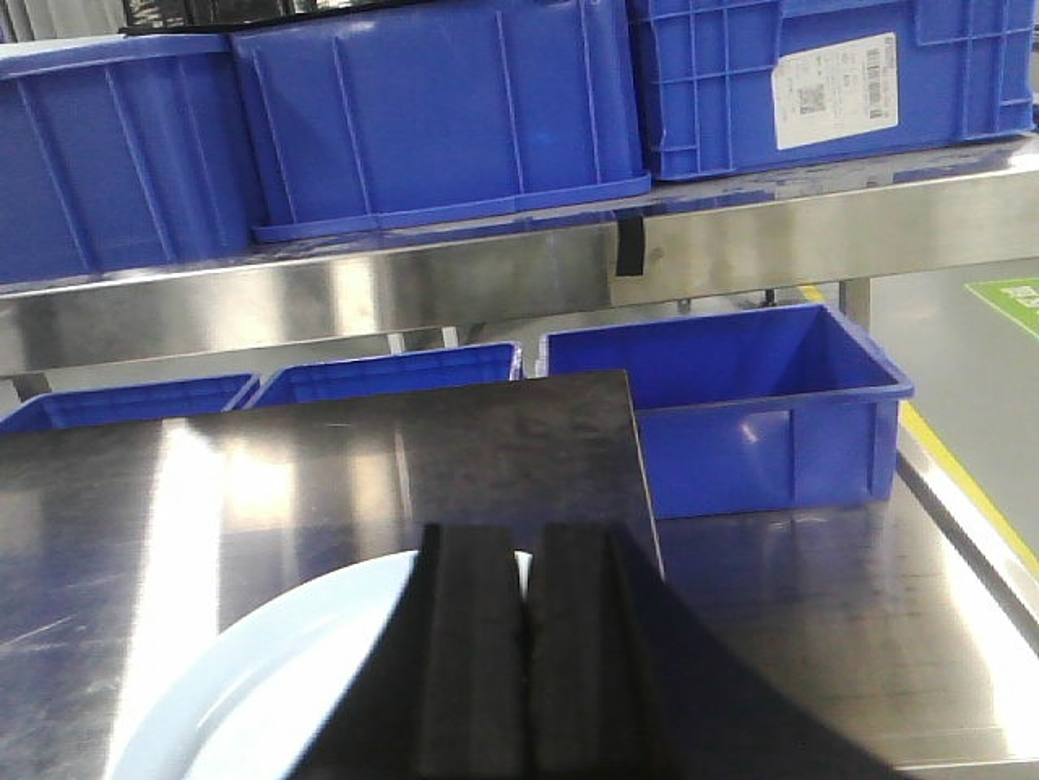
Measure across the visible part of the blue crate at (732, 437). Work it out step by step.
Actual size ≈ 27.8 cm
Edge pixels: (721, 316), (739, 510)
Size in the image = √((739 − 721)² + (510 − 316)²) = 195 px
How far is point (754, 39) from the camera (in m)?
0.647
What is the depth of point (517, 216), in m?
0.639
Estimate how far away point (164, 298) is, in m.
0.539
